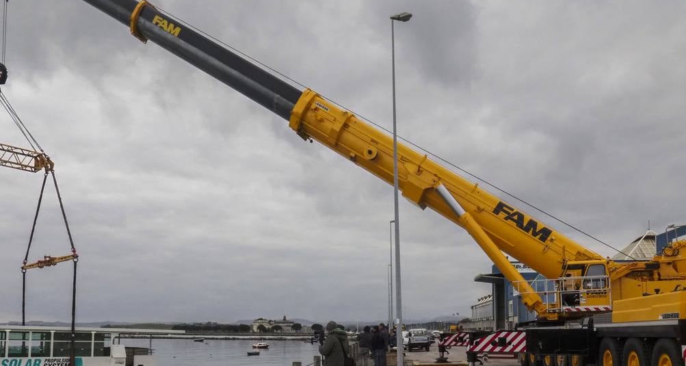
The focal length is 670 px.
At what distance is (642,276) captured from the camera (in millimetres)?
16582

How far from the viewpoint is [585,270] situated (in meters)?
17.4

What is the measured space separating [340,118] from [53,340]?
1941cm

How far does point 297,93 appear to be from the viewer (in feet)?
63.5

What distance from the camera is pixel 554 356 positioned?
20.3m

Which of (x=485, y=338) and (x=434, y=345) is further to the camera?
(x=434, y=345)

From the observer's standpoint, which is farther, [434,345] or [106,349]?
[434,345]

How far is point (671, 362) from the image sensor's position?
1232 centimetres

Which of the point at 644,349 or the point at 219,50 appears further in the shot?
the point at 219,50

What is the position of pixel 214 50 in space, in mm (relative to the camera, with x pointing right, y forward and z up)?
(-3866, 20249, 3937)

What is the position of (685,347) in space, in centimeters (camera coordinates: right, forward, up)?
(603, 1180, -290)

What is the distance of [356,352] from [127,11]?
13.7m

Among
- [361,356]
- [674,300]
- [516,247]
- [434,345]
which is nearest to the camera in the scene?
[674,300]

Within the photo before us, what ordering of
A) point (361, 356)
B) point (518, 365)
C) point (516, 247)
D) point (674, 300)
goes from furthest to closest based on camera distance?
point (518, 365)
point (361, 356)
point (516, 247)
point (674, 300)

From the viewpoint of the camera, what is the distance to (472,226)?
697 inches

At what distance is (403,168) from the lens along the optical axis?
18.9m

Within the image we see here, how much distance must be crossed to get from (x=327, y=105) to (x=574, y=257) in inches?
310

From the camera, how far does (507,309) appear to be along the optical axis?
2520 inches

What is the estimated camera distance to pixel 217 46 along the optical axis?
20260 millimetres

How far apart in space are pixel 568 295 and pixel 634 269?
1.88 metres

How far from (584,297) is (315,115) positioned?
8.67 m

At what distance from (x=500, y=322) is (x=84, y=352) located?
19.6 m

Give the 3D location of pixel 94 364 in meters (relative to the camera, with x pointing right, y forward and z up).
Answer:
(-11.87, 31.20, -8.69)
